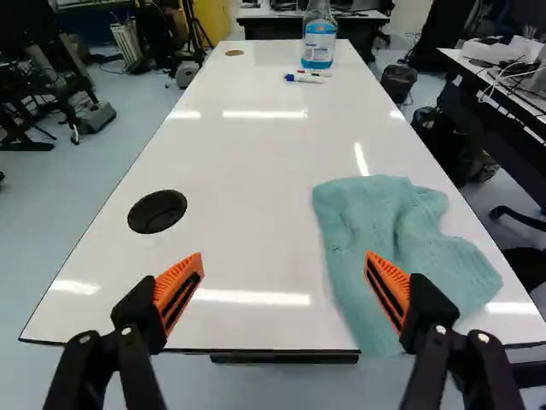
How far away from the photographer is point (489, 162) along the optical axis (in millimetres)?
1366

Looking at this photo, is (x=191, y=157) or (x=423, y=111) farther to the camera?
(x=423, y=111)

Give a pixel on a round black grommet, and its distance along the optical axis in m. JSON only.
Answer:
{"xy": [158, 211], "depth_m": 0.327}

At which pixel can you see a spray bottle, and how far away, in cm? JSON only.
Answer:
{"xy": [320, 38], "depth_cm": 65.1}

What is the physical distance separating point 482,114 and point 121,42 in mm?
3918

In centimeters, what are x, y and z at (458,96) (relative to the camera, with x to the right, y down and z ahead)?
(73.0, -47.6, 81.4)

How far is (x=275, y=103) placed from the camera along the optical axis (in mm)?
562

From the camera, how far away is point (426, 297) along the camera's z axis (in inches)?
4.38

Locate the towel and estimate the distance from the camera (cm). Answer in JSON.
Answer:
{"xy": [401, 248], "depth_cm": 26.1}

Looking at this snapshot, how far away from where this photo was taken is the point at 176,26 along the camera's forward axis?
2730 mm

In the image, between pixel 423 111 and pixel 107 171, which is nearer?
pixel 423 111

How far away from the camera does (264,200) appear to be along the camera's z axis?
1.118ft

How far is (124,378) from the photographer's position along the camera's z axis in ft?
0.277

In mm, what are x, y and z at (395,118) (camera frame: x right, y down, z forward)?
(288, -238, 508)

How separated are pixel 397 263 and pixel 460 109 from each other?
3.107 ft

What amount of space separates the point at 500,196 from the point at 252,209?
1.963 m

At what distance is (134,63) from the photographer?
2.807m

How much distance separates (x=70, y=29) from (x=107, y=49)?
647mm

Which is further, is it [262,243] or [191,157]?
[191,157]

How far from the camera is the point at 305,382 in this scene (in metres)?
0.762
